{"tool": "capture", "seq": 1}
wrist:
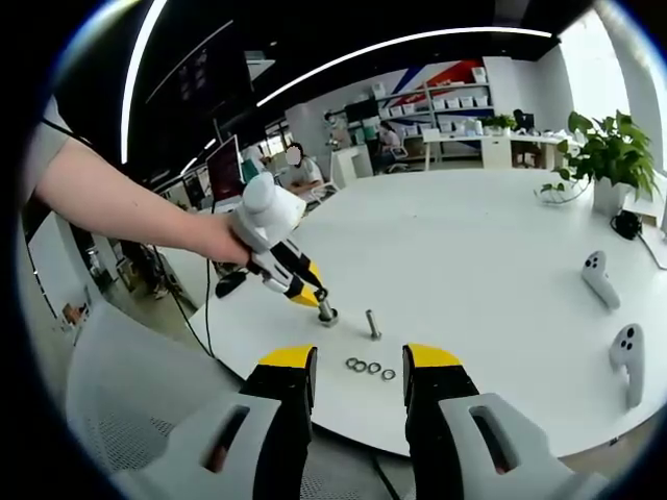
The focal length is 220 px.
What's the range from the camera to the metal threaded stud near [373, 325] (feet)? approx. 1.0 feet
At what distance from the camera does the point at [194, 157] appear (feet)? approx. 14.1 feet
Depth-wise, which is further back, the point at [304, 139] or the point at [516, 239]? the point at [304, 139]
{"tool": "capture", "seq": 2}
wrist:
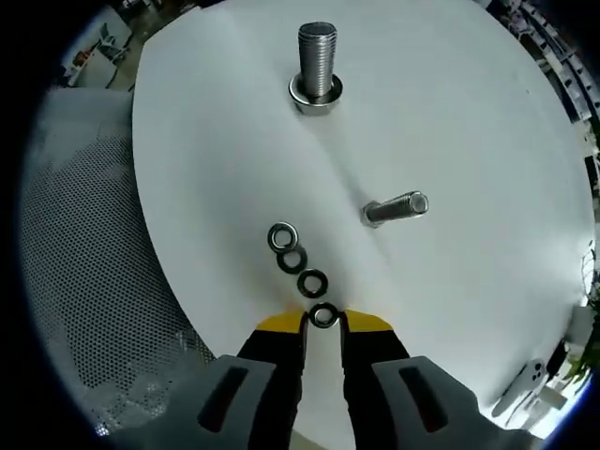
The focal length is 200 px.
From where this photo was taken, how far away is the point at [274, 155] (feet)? approx. 0.4 feet
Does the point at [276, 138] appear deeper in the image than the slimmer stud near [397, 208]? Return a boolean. true
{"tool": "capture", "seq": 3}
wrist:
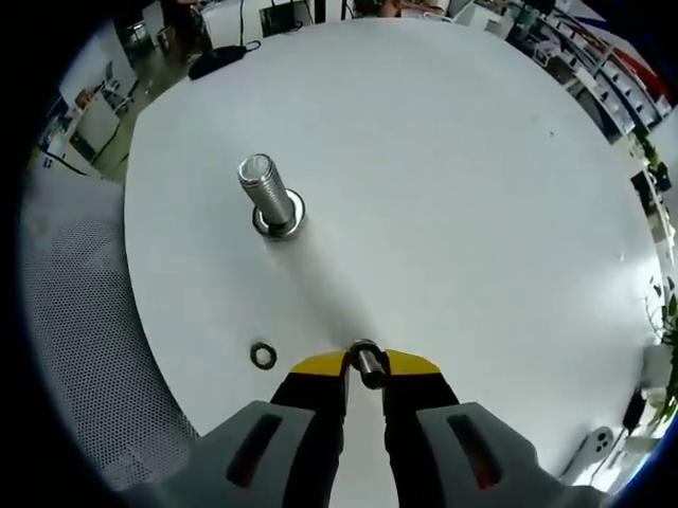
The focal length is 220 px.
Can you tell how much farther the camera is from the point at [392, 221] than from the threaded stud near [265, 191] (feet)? approx. 0.2 feet
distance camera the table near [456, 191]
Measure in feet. approx. 0.6 feet
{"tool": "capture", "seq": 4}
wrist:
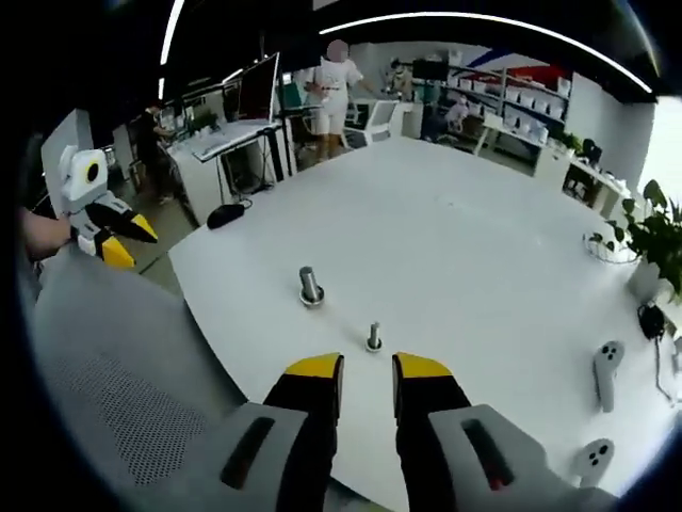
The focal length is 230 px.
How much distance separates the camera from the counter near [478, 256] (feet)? approx. 1.3 feet
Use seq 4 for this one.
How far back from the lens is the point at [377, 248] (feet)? approx. 1.4 feet
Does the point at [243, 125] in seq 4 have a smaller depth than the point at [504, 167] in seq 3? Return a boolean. false
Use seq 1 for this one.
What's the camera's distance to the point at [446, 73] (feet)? approx. 12.0 feet
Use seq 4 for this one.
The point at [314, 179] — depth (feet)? approx. 2.2 feet
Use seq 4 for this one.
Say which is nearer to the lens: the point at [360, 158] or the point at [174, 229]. the point at [360, 158]
